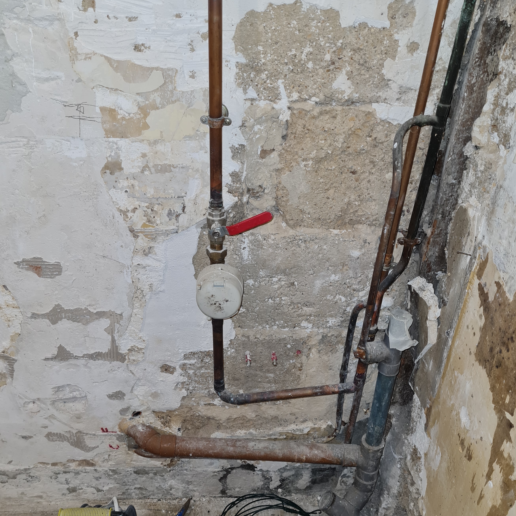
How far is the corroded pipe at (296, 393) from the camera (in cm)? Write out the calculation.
Opposite edges: (220, 398), (356, 388)
Actual size ≈ 32.0 cm
Apparent size = √((356 - 220)² + (398 - 388)²) = 136 px
Focal length ≈ 600 px
Distance = focal length × actual size / apparent size = 600 × 32.0 / 136 = 141.2 cm
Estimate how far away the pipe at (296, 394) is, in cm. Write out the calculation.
Opposite edges: (220, 398), (356, 389)
Actual size ≈ 31.9 cm
Apparent size = √((356 - 220)² + (398 - 389)²) = 136 px
Distance = focal length × actual size / apparent size = 600 × 31.9 / 136 = 140.7 cm
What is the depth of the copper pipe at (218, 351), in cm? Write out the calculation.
Opposite edges: (217, 319), (219, 392)
Actual size ≈ 16.3 cm
Apparent size = √((219 - 217)² + (392 - 319)²) = 73 px
Distance = focal length × actual size / apparent size = 600 × 16.3 / 73 = 134.0 cm
